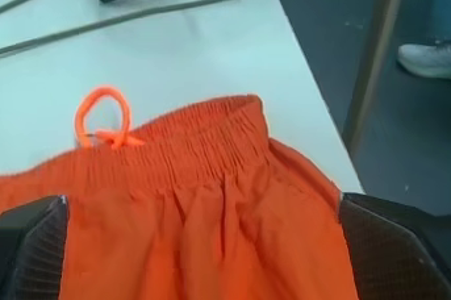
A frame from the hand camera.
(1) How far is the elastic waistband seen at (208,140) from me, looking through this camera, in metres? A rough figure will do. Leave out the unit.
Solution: 0.24
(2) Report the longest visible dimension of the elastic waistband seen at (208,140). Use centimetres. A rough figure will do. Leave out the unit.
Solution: 11
